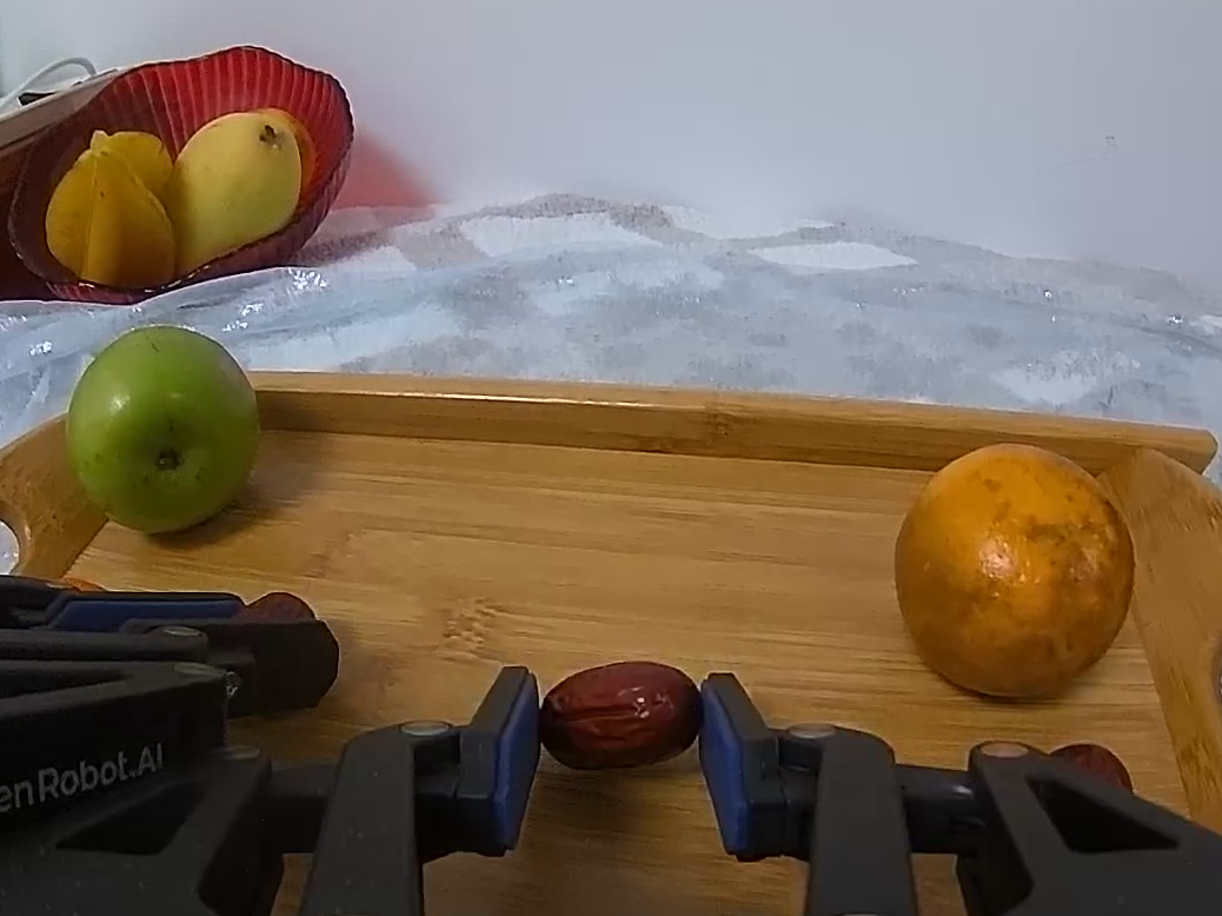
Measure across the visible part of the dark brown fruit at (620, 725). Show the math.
Actual size ≈ 1.7 cm
Edges: (620, 663), (620, 767)
Size in the image = 767 - 663 = 104 px
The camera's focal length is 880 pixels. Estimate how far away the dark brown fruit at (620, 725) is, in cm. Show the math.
Distance from the camera = focal length · actual size / size in the image = 880 · 1.7 / 104 = 14.4 cm
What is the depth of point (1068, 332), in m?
0.35
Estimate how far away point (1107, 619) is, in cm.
15.3
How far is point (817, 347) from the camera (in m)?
0.34
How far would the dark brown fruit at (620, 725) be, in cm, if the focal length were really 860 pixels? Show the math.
Distance from the camera = focal length · actual size / size in the image = 860 · 1.7 / 104 = 14.1 cm
